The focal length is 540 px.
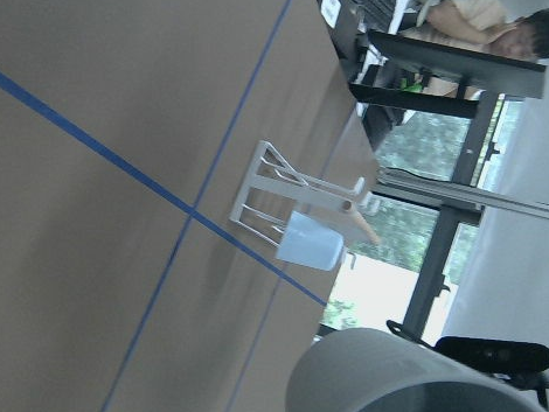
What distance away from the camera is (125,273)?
0.617 meters

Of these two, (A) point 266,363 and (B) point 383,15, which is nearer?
(A) point 266,363

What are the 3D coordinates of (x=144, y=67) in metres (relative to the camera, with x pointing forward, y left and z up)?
(0.552, 0.134, 0.143)

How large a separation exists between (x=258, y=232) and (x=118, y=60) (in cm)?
42.8

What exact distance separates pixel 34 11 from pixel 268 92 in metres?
0.426

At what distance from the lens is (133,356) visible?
0.678 meters

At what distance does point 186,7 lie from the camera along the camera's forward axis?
586 millimetres

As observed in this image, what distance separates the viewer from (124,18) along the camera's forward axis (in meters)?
0.509

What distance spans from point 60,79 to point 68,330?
258 millimetres

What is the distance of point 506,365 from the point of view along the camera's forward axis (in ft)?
1.296

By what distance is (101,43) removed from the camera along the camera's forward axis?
0.491 meters

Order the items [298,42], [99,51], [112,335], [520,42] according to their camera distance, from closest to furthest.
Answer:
[99,51] < [112,335] < [298,42] < [520,42]

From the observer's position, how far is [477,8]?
2.371 meters

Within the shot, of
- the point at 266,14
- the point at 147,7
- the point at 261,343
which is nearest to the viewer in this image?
the point at 147,7

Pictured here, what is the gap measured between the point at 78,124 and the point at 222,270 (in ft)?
1.287

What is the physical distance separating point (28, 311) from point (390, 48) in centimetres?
82.7

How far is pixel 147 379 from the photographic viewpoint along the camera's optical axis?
722mm

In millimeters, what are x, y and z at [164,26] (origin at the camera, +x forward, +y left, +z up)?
(563, 116, 189)

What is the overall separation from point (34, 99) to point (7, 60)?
0.041 m

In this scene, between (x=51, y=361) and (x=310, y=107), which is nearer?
(x=51, y=361)

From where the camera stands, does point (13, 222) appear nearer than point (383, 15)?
Yes

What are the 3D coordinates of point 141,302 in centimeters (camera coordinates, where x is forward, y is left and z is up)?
(66.2, 16.2, -11.9)

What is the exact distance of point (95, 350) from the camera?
1.985 feet
